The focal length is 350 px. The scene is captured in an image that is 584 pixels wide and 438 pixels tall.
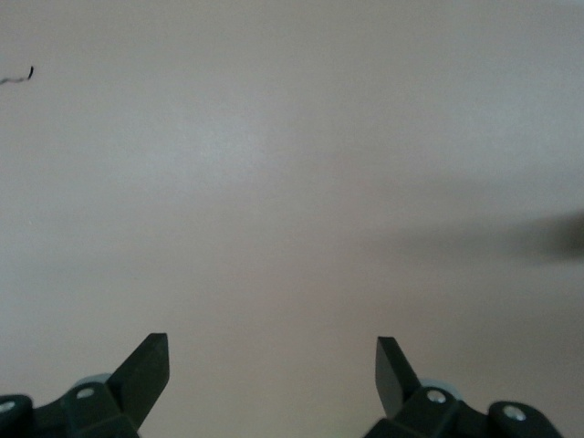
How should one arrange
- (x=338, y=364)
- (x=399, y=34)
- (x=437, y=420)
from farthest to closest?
(x=338, y=364) > (x=399, y=34) > (x=437, y=420)

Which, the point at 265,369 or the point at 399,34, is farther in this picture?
the point at 265,369

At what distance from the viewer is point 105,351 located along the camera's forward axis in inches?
27.60

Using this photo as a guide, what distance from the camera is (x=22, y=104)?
24.94 inches

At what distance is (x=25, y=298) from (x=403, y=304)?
73.5 cm

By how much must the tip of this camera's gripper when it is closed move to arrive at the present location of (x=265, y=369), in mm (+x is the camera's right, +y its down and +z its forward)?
(-45, 218, 511)

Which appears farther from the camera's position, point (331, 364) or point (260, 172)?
point (331, 364)

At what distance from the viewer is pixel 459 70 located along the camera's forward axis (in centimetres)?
55.9

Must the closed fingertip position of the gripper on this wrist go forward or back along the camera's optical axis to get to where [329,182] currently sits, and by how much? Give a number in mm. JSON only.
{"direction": "forward", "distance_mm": 442}

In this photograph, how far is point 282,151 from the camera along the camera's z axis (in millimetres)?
605

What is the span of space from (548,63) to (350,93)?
307 mm

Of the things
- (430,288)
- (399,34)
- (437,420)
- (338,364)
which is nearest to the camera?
(437,420)

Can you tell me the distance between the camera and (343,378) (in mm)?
664

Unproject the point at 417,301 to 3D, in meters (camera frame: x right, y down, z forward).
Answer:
(0.218, 0.140, 0.627)

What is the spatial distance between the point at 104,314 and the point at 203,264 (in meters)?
0.232

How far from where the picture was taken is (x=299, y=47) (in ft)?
1.888

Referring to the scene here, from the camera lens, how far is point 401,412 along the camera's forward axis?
0.320 ft

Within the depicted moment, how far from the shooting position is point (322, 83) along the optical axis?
1.907 feet

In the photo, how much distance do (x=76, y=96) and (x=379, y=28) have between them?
0.533 metres

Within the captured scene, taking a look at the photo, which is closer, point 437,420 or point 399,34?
point 437,420

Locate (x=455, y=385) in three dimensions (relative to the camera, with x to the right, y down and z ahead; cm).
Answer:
(29.6, 30.0, 64.6)

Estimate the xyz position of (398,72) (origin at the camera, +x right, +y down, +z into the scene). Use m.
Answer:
(0.167, -0.243, 0.568)

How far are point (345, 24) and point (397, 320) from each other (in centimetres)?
51.1

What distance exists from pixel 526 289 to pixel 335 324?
1.101 ft

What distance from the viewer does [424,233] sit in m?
0.605

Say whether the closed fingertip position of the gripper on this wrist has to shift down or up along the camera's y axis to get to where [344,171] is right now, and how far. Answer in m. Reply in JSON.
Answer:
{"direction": "up", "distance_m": 0.150}

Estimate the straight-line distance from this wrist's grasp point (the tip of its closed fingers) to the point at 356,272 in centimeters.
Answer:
48.0
